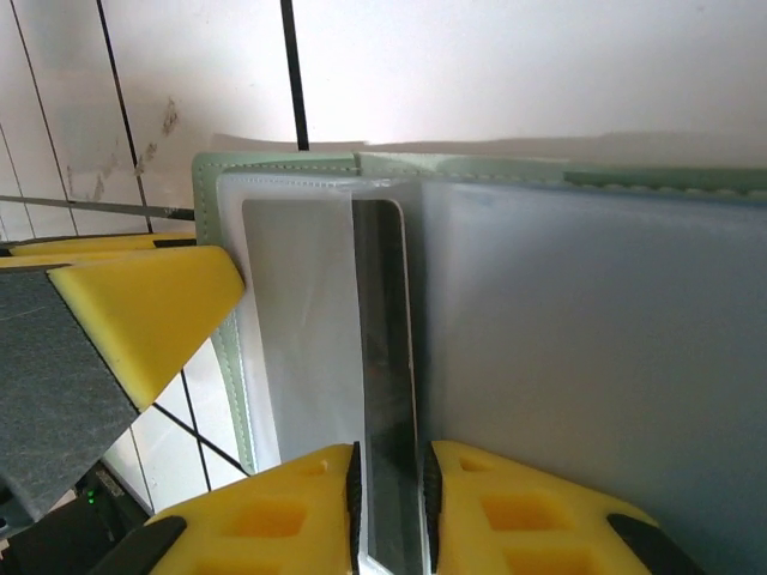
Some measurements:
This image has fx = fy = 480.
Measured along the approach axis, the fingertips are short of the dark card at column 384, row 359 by 12 millimetres.
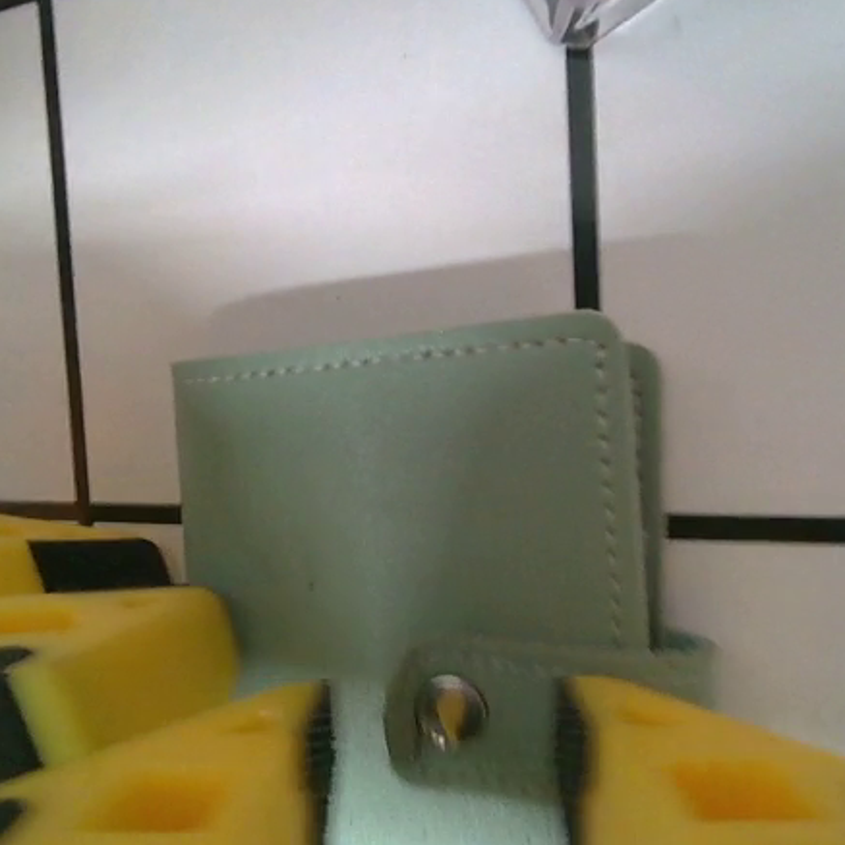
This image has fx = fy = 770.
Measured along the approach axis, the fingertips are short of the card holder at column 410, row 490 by 23 millimetres.
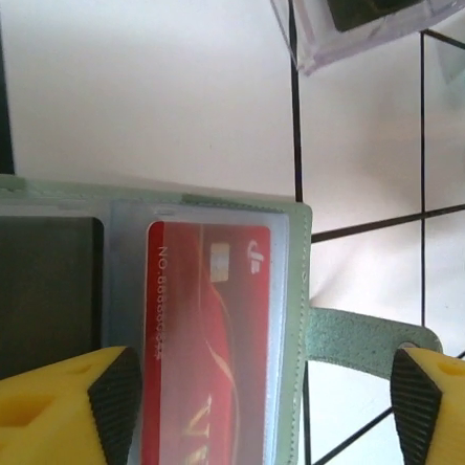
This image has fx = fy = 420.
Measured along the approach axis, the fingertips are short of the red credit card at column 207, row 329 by 27 millimetres.
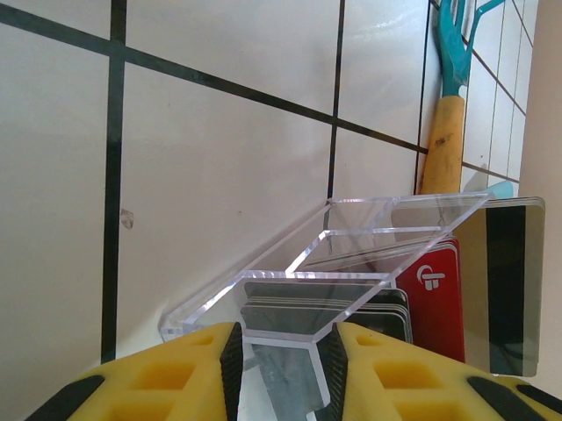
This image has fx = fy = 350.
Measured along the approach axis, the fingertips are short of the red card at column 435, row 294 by 25 millimetres.
